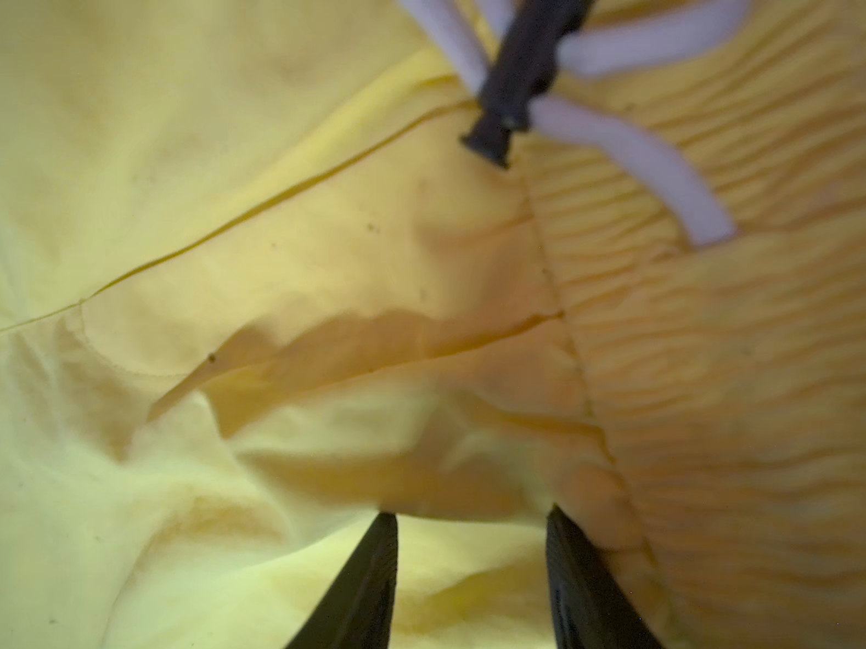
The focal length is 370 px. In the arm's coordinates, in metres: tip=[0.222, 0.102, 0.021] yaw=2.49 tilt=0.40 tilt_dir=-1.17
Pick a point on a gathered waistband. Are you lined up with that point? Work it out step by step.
Gathered waistband: pixel (774, 370)
Going straight down, the gripper lands at: (465, 527)
Error right in the image ≈ 0.059 m
Error up in the image ≈ 0.048 m
Image right, in the arm's axes = (cos(yaw), sin(yaw)) = (cos(2.49), sin(2.49)) = (-0.795, 0.606)
Image up, in the arm's axes = (-sin(yaw), cos(yaw)) = (-0.606, -0.795)
Move = error right × image right + error up × image up = 0.059 × (-0.795, 0.606) + 0.048 × (-0.606, -0.795) = (-0.076, -0.002) m
New position = tip + move = (0.222, 0.102) + (-0.076, -0.002) = (0.146, 0.100) m
Distance to move = √((-0.076)² + (-0.002)²) = 0.076 m
Lined up (within 0.02 m)? 0.076 ≥ 0.02, so no
